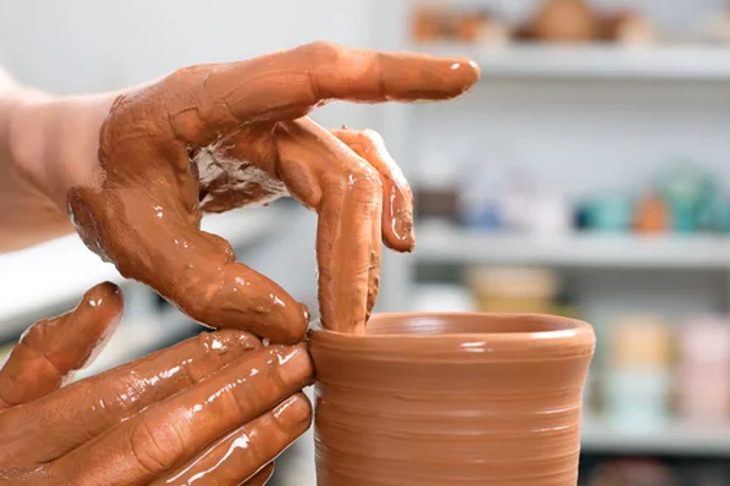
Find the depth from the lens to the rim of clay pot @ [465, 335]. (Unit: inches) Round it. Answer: 24
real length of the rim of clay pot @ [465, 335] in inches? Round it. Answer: 4
